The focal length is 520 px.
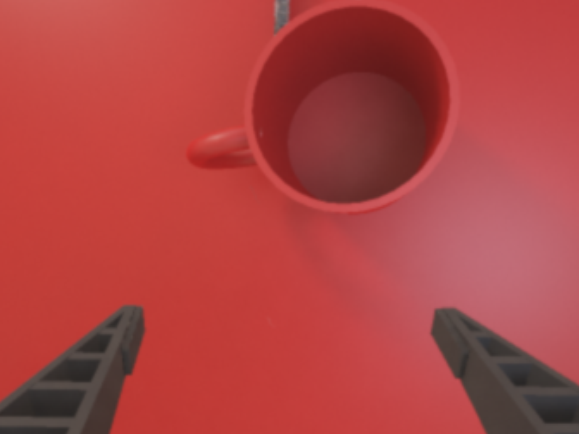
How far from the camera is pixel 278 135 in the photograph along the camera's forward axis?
0.846 feet

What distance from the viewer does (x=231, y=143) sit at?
0.702ft

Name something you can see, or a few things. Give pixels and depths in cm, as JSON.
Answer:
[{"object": "mug", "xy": [343, 107], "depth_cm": 28.3}]

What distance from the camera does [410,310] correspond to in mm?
281

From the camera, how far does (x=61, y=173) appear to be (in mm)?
312

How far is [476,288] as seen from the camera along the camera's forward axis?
276 millimetres

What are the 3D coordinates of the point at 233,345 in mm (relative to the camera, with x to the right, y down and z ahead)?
(-33, 74, 295)

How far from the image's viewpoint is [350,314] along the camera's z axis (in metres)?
0.285

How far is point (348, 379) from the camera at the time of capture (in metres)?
0.285

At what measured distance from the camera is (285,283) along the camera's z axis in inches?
11.45
